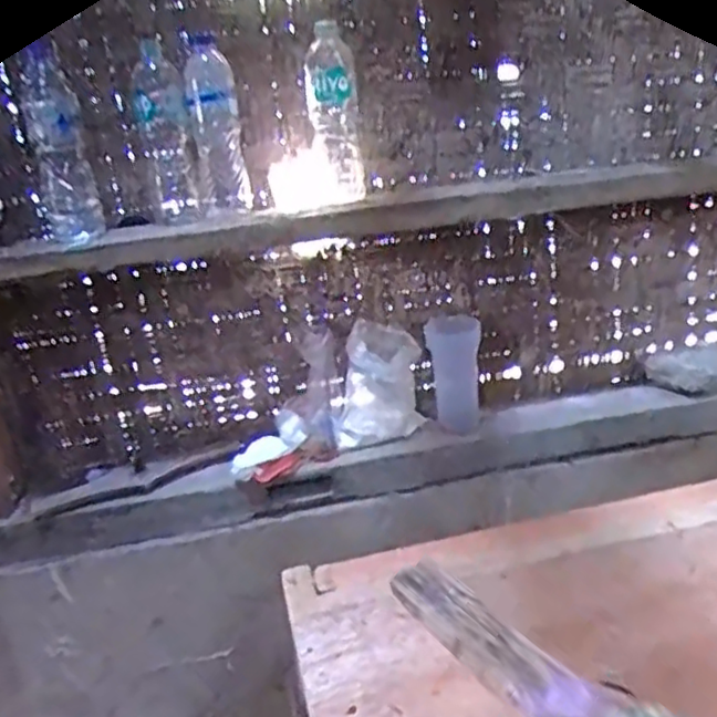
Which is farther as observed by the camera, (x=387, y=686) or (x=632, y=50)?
(x=632, y=50)

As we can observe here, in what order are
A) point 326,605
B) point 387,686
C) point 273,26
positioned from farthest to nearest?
1. point 273,26
2. point 326,605
3. point 387,686

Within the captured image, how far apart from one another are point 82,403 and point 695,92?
101.6 centimetres

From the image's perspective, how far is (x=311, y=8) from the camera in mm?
971

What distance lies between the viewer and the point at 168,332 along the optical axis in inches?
43.81

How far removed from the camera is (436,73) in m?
1.015

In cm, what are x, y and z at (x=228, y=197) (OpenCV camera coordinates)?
(-17.5, -21.7, 99.3)

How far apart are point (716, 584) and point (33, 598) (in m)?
0.883

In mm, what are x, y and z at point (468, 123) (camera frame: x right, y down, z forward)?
(156, -333, 1044)

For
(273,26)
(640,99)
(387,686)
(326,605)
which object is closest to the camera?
(387,686)

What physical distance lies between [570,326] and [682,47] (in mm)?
434

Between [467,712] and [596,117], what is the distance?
33.35 inches

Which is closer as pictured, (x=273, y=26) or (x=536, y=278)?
(x=273, y=26)

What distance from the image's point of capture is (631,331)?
119.7cm

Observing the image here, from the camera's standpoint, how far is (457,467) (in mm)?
1105

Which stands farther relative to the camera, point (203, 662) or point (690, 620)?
point (203, 662)

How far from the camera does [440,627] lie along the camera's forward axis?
31.7cm

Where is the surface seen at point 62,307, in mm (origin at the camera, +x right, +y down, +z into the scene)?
(-413, -72, 1026)

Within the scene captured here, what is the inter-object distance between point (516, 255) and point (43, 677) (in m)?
0.957

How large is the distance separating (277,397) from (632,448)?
0.564 m

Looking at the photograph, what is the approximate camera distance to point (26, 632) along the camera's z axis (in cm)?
106.6

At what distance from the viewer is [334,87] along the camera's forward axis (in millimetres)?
948

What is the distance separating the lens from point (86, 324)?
1.068m
